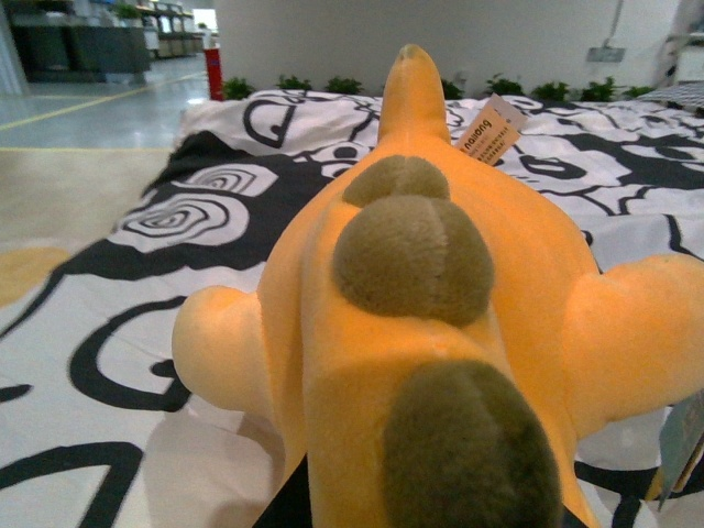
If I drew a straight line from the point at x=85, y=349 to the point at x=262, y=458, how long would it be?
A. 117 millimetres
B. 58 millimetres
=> A.
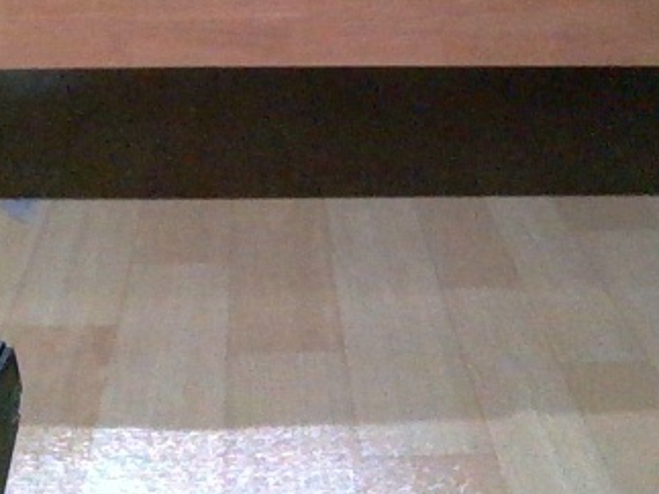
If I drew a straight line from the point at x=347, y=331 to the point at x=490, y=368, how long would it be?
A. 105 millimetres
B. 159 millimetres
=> B.
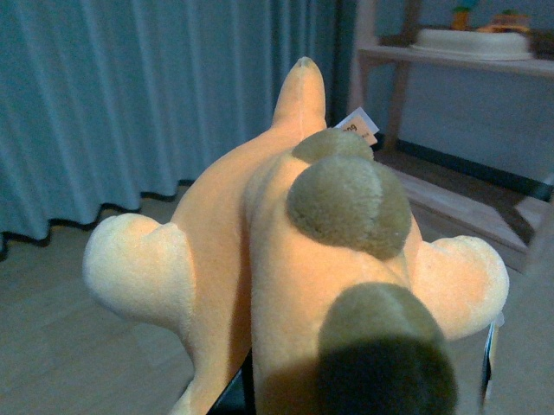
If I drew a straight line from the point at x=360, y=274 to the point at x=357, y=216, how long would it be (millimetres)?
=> 11 millimetres
